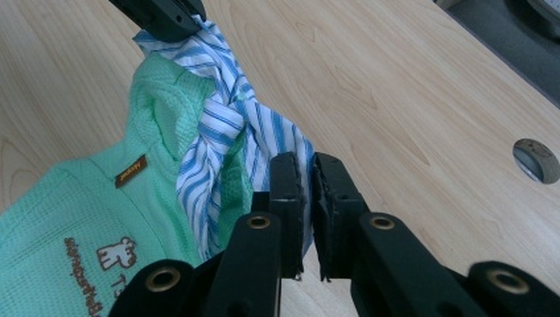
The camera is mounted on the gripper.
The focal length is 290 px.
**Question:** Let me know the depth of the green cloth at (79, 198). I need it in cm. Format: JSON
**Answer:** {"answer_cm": 20.8}

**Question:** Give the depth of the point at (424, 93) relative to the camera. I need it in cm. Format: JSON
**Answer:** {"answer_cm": 29.8}

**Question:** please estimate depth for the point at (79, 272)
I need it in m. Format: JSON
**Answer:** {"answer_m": 0.188}

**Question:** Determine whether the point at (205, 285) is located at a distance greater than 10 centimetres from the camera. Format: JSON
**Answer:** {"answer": false}

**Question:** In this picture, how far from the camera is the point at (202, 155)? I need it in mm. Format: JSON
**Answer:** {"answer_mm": 108}

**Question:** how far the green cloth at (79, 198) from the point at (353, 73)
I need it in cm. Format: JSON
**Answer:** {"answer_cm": 26.5}

